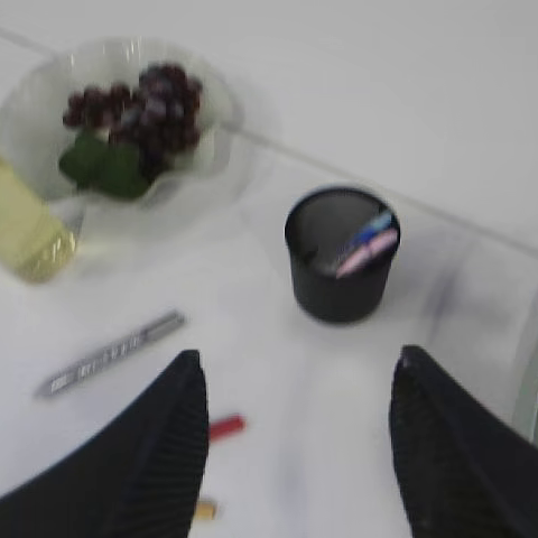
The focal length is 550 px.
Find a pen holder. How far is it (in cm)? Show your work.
Location: (321, 223)
Edge pixels: (342, 187), (342, 322)
Size in pixels = 322 − 187 = 135 px
Real size ≈ 11.0 cm
Depth = focal length × real size / size in pixels = 550 × 11.0 / 135 = 44.8 cm
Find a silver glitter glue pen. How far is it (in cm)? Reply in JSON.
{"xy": [164, 325], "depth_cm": 45.8}
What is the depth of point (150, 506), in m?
0.08
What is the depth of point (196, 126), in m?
0.55
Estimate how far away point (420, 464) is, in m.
0.10
